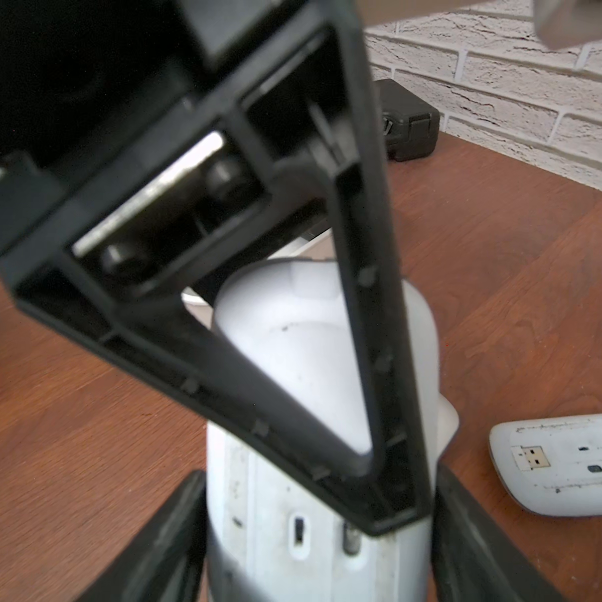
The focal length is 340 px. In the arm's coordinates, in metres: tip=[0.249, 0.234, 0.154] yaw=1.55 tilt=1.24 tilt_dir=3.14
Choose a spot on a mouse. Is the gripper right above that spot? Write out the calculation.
Mouse: pixel (297, 364)
Spot straight below the gripper: (321, 488)
Offset right in the picture ≈ -0.003 m
Offset up in the picture ≈ 0.007 m
Picture right, in the arm's axes = (cos(yaw), sin(yaw)) = (cos(1.55), sin(1.55)) = (0.021, 1.000)
Picture up, in the arm's axes = (-sin(yaw), cos(yaw)) = (-1.000, 0.021)
Move = offset right × picture right + offset up × picture up = -0.003 × (0.021, 1.000) + 0.007 × (-1.000, 0.021) = (-0.007, -0.003) m
New position = tip + move = (0.249, 0.234) + (-0.007, -0.003) = (0.242, 0.231) m
Length of the move = √((-0.007)² + (-0.003)²) = 0.008 m
Lined up (within 0.02 m)? 0.008 < 0.02, so yes
